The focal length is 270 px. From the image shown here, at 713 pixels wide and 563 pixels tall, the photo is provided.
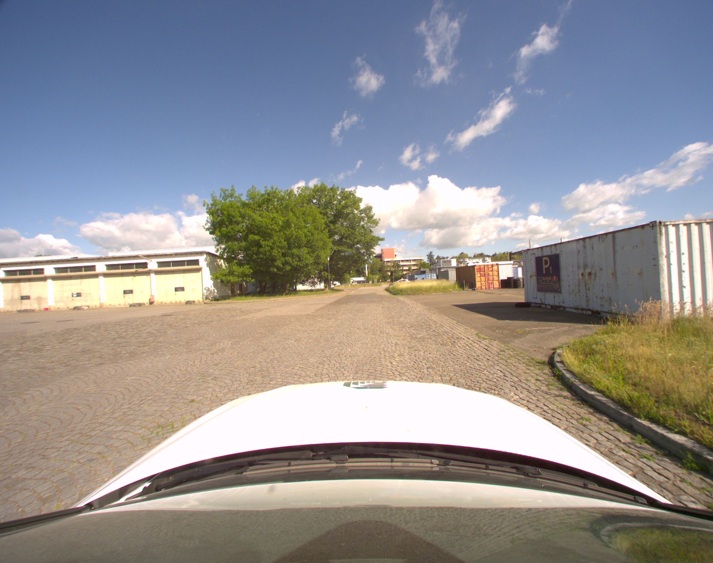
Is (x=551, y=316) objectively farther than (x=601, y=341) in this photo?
Yes

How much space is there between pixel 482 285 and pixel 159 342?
87.2 feet

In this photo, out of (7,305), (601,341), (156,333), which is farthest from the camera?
(7,305)

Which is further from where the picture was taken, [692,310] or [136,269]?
[136,269]

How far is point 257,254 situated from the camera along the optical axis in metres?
31.0

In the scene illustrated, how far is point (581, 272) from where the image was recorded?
9.10 metres

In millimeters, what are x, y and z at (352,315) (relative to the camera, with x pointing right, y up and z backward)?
(-404, -1607, -12353)

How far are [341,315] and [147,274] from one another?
2931cm

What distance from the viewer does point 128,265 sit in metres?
30.2

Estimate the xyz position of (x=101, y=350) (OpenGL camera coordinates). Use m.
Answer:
(-7.14, -1.90, -7.32)

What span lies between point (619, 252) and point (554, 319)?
8.27ft

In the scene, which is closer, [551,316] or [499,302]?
[551,316]

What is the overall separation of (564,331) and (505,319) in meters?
2.16

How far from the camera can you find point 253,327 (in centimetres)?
994

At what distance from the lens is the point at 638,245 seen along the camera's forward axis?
7.07 metres

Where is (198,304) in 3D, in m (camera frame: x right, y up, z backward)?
(-17.58, -2.59, -28.76)

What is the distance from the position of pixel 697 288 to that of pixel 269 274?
32849 millimetres

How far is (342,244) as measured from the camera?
43217 millimetres

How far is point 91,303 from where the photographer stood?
30313mm

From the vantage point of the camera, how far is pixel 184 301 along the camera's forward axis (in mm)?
29943

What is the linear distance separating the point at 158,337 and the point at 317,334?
5.47 meters

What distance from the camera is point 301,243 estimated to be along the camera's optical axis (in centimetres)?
2966

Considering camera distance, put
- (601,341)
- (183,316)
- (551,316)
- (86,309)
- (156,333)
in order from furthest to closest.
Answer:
(86,309)
(183,316)
(156,333)
(551,316)
(601,341)
